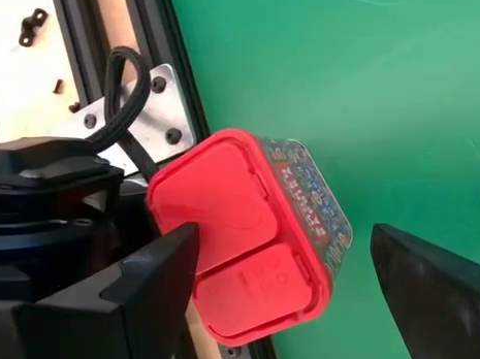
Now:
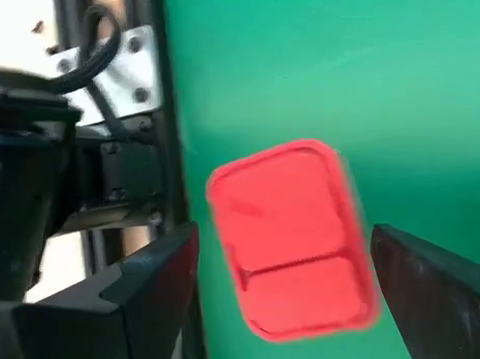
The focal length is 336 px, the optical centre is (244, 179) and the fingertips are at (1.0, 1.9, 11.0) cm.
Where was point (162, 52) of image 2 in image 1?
[189, 86]
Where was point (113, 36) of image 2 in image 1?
[140, 81]
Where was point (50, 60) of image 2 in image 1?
[74, 118]
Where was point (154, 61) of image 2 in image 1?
[181, 97]
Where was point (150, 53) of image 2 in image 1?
[176, 90]
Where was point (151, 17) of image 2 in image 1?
[169, 52]
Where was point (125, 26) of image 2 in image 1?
[147, 66]
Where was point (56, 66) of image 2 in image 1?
[82, 124]
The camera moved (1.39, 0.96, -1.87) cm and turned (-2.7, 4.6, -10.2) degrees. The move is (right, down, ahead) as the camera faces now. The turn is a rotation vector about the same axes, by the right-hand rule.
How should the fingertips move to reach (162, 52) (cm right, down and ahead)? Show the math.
Same point in image 1: (189, 86)
Lens distortion: small
Corrected for the turn = (189, 86) rotated by (2.7, -4.6, 10.2) degrees = (179, 56)
Disparity in x = 179 - 162 = 17 px
Pixels from centre = 179 - 244 = -65 px
Depth = (focal length × move right - pixels from centre × move ahead) / disparity = (336 × 1.39 - (-65) × (-1.87)) / 17 = (467.04 - 121.55) / 17 = 345.49 / 17 = 20.3 cm
Right of the camera = (x - centre x) × depth / focal length = (162 - 244) × 20.3 / 336 = -5.0 cm
Down from the camera = (y - centre y) × depth / focal length = (52 - 179) × 20.3 / 336 = -7.7 cm
Offset = (right, down, depth) - fingertips = (-5.0, -7.7, 20.3) - (1.0, 1.9, 11.0) = (-6.0, -9.6, 9.3) cm
Between the fingers? no
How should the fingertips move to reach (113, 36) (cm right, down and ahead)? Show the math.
Same point in image 1: (140, 81)
Lens distortion: small, but there's too little parallax to triangulate reliably
Depth ≈ 17.4 cm
Right of the camera = (x - centre x) × depth / focal length = (113 - 244) × 17.4 / 336 = -6.8 cm
Down from the camera = (y - centre y) × depth / focal length = (36 - 179) × 17.4 / 336 = -7.4 cm
Offset = (right, down, depth) - fingertips = (-6.8, -7.4, 17.4) - (1.0, 1.9, 11.0) = (-7.8, -9.3, 6.4) cm
Between the fingers? no
